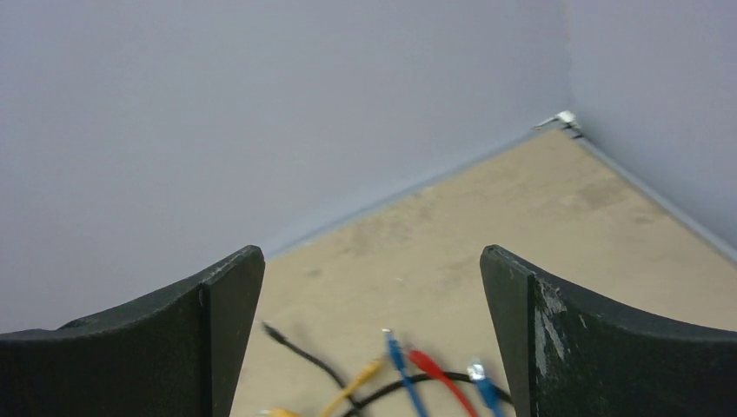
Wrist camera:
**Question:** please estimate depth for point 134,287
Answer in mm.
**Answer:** 630

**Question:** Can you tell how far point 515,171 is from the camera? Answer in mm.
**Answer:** 510

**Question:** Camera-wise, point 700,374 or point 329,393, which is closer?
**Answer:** point 700,374

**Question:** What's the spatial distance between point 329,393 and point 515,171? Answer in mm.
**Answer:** 361

